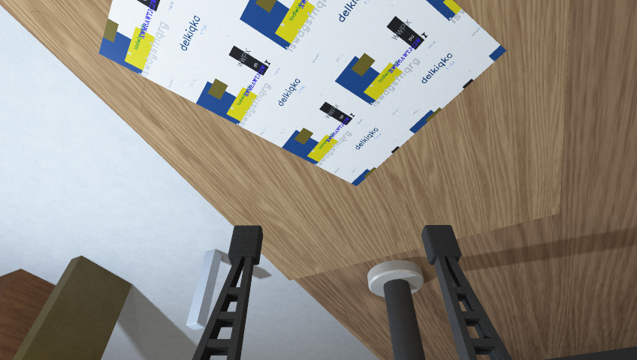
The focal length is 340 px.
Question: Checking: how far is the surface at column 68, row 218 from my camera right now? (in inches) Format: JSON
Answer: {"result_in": 64.2}

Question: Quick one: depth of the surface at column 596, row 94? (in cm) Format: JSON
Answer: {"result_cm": 33.7}

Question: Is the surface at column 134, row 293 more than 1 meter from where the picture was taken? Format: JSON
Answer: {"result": true}

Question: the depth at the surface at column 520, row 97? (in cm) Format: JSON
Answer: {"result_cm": 33.9}

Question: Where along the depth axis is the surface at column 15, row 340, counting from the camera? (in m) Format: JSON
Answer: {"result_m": 1.807}

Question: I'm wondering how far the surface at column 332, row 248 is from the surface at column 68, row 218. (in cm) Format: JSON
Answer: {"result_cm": 164.6}

